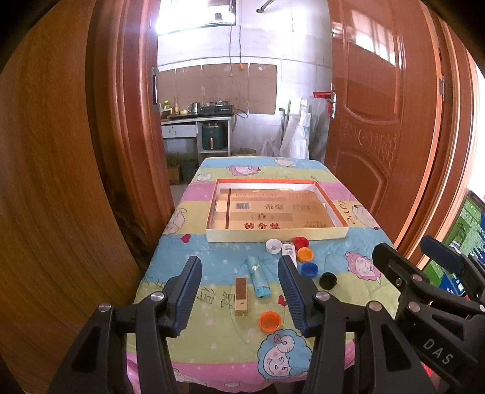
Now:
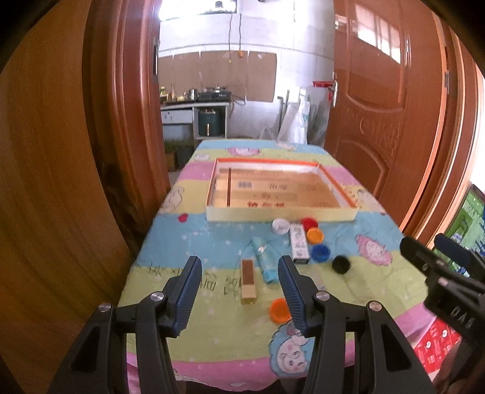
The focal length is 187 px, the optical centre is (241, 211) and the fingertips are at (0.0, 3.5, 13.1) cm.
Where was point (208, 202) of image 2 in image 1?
[208, 225]
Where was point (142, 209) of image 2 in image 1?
[149, 231]
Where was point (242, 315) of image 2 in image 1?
[235, 325]
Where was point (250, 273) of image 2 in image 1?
[243, 289]
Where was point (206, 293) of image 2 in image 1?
[205, 307]
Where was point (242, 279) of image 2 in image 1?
[236, 294]
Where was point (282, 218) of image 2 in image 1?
[275, 238]
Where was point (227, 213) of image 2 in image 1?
[225, 235]
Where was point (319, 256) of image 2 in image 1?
[308, 274]
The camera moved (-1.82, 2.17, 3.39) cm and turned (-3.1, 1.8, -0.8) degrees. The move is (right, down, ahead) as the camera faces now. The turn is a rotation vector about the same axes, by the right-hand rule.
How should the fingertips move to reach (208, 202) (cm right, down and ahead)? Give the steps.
Same point in image 1: (208, 225)
Lens distortion: too large to triangulate
Estimated depth ≈ 33.2 cm
Right of the camera = (x − centre x) × depth / focal length = (208 − 241) × 33.2 / 187 = -5.9 cm
Down from the camera = (y − centre y) × depth / focal length = (202 − 211) × 33.2 / 187 = -1.6 cm
Offset = (right, down, depth) − fingertips = (-5.9, -1.6, 33.2) − (0.0, 3.5, 13.1) = (-5.9, -5.1, 20.1) cm
Between the fingers? no
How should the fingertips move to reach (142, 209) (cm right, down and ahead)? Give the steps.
Same point in image 1: (149, 231)
Lens distortion: too large to triangulate
Estimated depth ≈ 30.5 cm
Right of the camera ≈ -17.9 cm
Down from the camera ≈ -0.4 cm
Offset = (right, down, depth) − fingertips = (-17.9, -0.4, 30.5) − (0.0, 3.5, 13.1) = (-17.9, -3.9, 17.4) cm
Between the fingers? no
